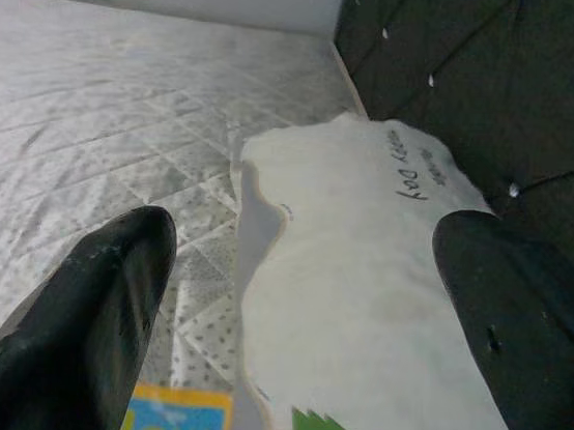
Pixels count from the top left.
[request] How far from the spot at pixel (147, 141) is the spot at pixel (469, 132), in mm? Digits only.
[reply] 524
[request] 500 mm: is the spot at pixel (346, 339) farther than that from the camera? Write 1 for yes and 0 for no.
[reply] 0
[request] Tell me the distance from the viewpoint to the spot at pixel (507, 385). [mm] Digits only.
[reply] 76
[request] i need the depth for the spot at pixel (489, 245)
[mm] Digits only.
[reply] 80
[request] how far apart the spot at pixel (346, 339) and the spot at pixel (507, 385)
[mm] Digits only.
[reply] 267
